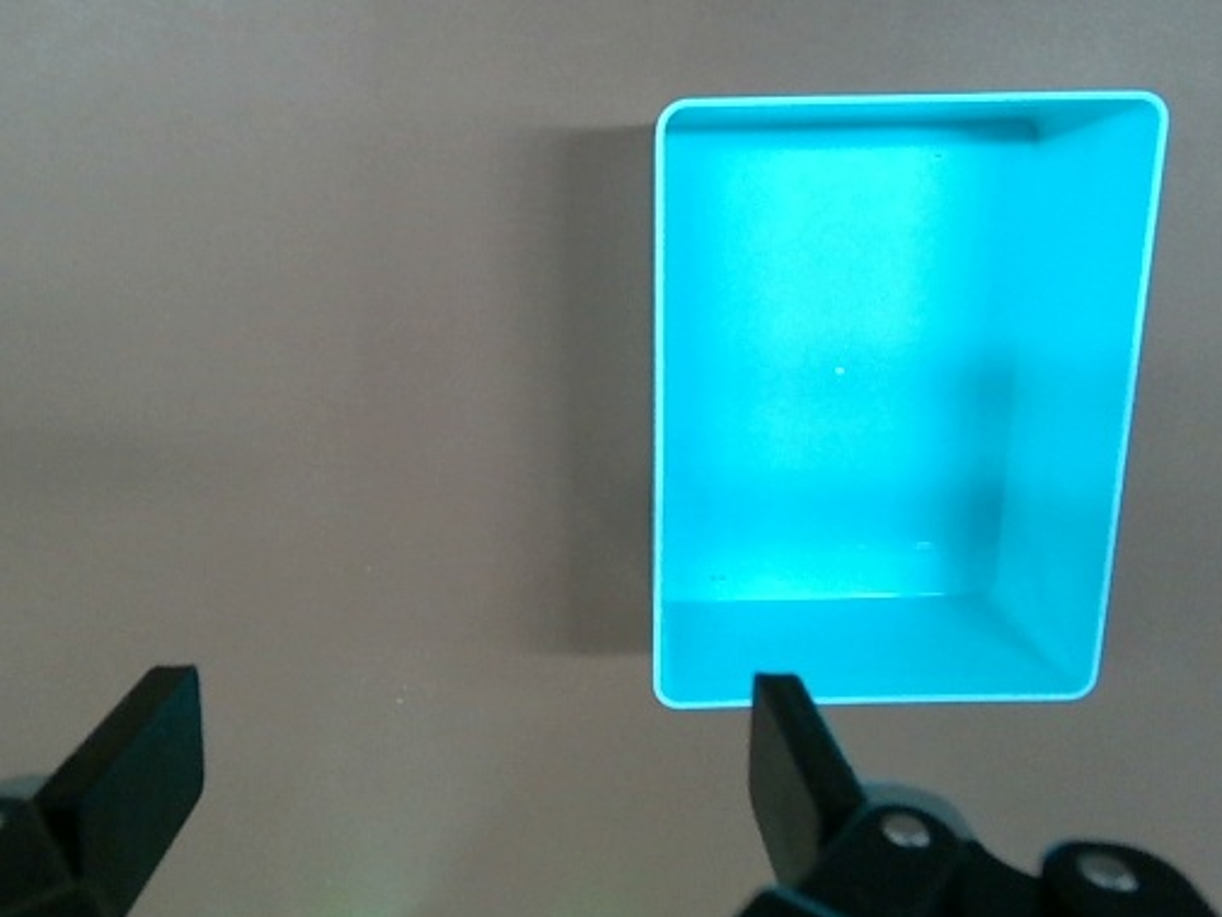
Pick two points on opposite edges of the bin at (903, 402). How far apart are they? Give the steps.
Real size ≈ 25.2 cm
Opposite edges: (655, 398), (1134, 401)
Apparent size = √((1134 - 655)² + (401 - 398)²) = 479 px
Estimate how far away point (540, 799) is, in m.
0.634
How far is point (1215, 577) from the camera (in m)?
0.596
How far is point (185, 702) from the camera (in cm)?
14.5
